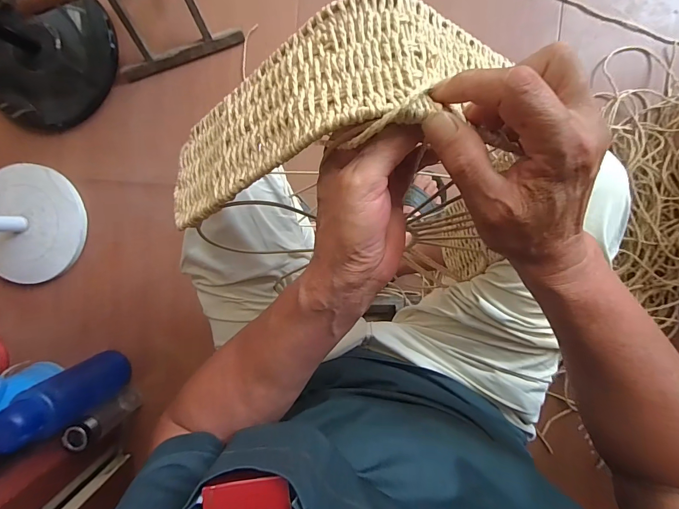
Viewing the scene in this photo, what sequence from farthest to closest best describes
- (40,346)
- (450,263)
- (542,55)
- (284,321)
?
(40,346), (450,263), (284,321), (542,55)

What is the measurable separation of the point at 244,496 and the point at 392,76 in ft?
0.923

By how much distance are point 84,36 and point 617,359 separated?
4.353 ft

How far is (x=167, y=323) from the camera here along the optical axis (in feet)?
3.020

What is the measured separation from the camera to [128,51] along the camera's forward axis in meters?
0.860

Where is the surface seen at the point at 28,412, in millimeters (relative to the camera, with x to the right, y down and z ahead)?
(-564, 284, 640)

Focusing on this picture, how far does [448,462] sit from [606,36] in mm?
947

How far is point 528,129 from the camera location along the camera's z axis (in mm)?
201

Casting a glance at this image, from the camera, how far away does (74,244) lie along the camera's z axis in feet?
2.852

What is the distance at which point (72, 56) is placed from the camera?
100.9 centimetres

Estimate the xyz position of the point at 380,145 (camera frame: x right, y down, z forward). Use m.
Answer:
(0.025, -0.070, 0.233)

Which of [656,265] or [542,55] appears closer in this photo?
[542,55]

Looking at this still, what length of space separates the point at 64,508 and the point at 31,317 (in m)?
0.465

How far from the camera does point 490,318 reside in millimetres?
434

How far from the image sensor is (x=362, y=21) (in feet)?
0.835

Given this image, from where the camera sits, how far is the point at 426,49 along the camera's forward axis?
244 millimetres

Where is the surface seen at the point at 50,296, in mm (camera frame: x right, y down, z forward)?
(-748, 107, 906)

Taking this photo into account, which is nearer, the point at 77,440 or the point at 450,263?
the point at 450,263

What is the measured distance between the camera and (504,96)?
0.197 metres

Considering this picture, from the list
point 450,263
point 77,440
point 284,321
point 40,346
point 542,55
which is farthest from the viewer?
point 40,346

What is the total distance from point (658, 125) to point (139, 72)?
46.48 inches

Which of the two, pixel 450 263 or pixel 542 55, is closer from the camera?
pixel 542 55

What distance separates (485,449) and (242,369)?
0.758 feet
